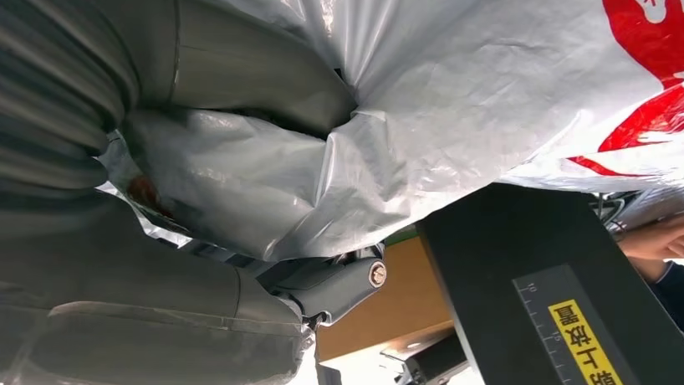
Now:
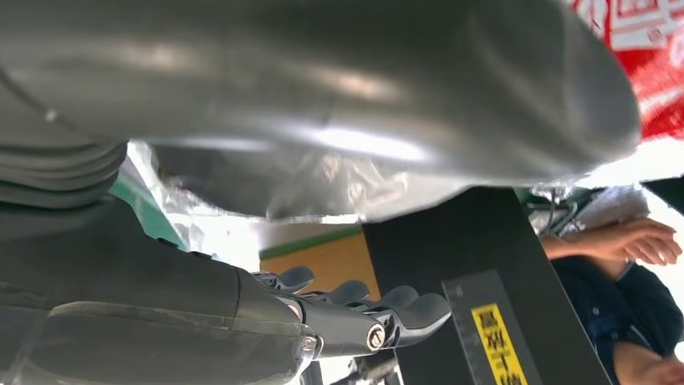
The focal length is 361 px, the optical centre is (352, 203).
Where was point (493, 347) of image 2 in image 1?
[577, 344]
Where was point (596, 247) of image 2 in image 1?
[636, 247]
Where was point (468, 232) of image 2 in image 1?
[533, 228]
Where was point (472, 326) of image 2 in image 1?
[552, 323]
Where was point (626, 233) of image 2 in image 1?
[668, 231]
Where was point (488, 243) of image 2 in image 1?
[556, 238]
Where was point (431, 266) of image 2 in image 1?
[499, 264]
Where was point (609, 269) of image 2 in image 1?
[649, 271]
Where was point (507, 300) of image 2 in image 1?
[585, 294]
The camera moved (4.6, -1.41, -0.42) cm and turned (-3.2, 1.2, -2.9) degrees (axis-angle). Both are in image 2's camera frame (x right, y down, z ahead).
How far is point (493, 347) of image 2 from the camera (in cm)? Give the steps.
In image 1: (577, 344)
Lens distortion: small
With the camera's turn undone = (577, 344) rotated by (3.2, -1.2, 2.9) degrees = (556, 330)
Shift in x = 556 - 493 = 63 px
Pixels from centre = 556 - 352 = 204 px
Depth = (focal length × move right - pixels from centre × move ahead) / shift = (361 × 4.6 - 204 × (-0.42)) / 63 = (1660.6 - (-85.68)) / 63 = 1746.28 / 63 = 27.7 cm
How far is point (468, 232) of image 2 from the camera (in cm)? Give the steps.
In image 1: (533, 228)
Lens distortion: small
With the camera's turn undone = (533, 228) rotated by (3.2, -1.2, 2.9) degrees = (522, 216)
Shift in x = 522 - 468 = 54 px
Pixels from centre = 522 - 352 = 170 px
Depth = (focal length × move right - pixels from centre × move ahead) / shift = (361 × 4.6 - 170 × (-0.42)) / 54 = (1660.6 - (-71.4)) / 54 = 1732 / 54 = 32.1 cm
